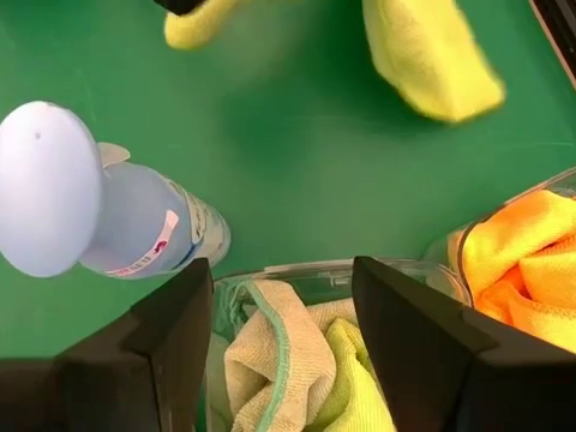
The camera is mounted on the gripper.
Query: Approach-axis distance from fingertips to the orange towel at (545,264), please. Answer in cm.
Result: 11.9 cm.
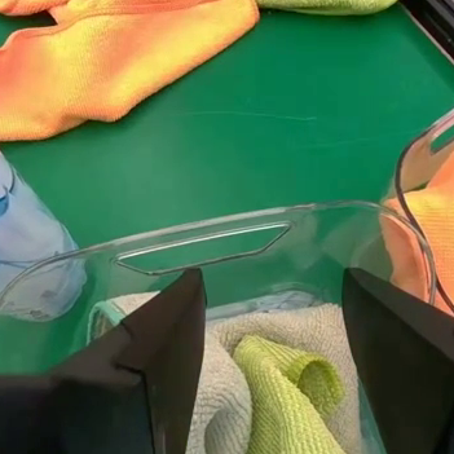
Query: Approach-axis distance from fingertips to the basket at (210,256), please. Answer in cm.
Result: 15.1 cm.
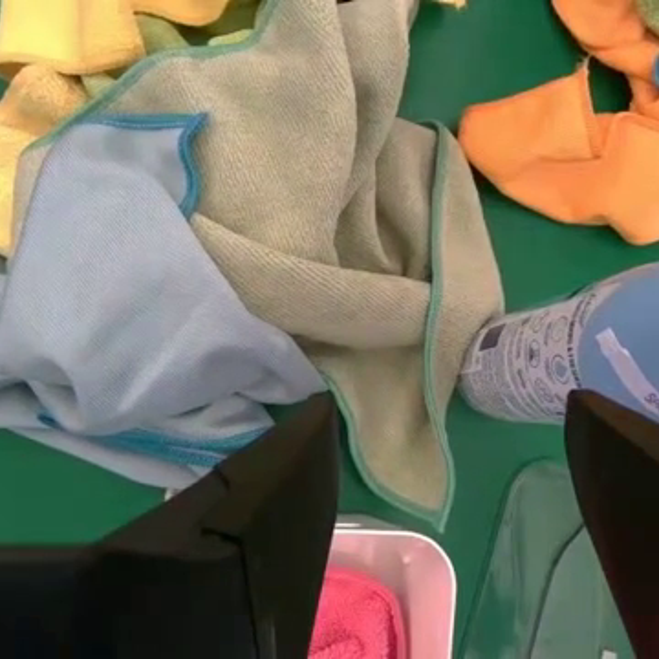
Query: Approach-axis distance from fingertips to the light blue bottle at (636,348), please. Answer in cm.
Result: 7.5 cm.
